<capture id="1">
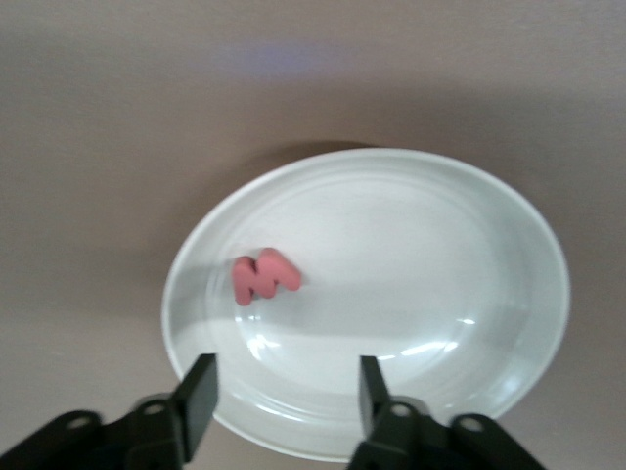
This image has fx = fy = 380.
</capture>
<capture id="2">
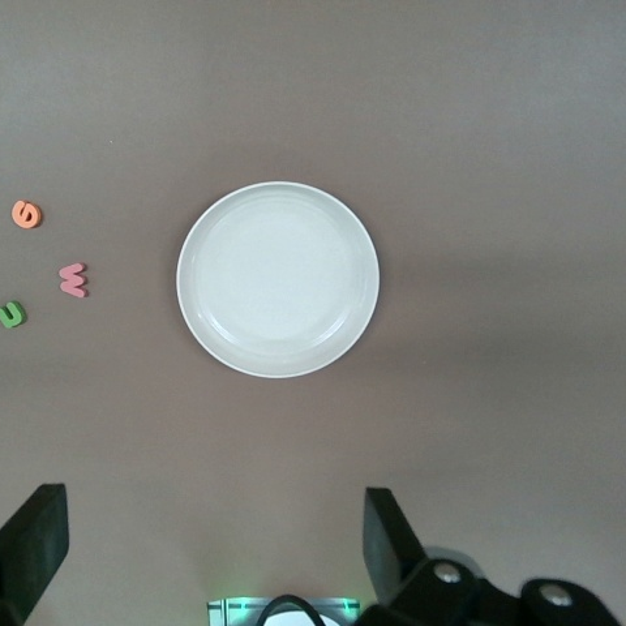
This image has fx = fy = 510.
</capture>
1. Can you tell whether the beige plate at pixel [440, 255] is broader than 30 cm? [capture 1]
Nope.
